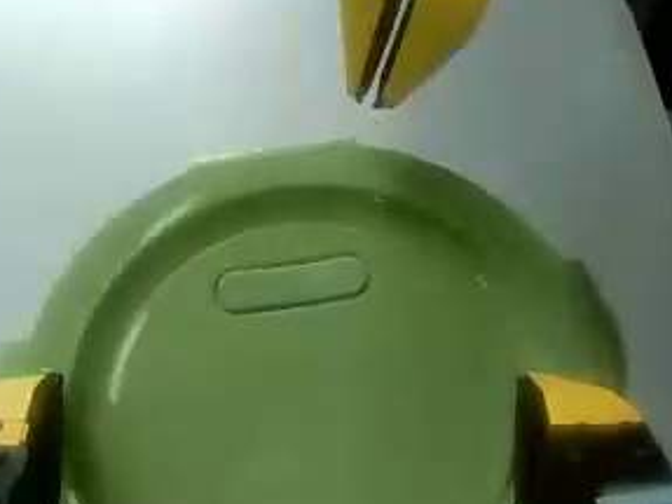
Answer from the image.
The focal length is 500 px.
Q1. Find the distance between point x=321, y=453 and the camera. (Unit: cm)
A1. 12.9 centimetres.

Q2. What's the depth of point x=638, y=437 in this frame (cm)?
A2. 8.6 centimetres.

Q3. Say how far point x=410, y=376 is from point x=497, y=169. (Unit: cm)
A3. 14.5 centimetres.

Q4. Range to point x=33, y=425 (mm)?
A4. 88 millimetres.

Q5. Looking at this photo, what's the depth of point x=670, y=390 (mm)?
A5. 204 millimetres.

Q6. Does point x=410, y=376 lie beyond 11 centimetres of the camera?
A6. Yes.

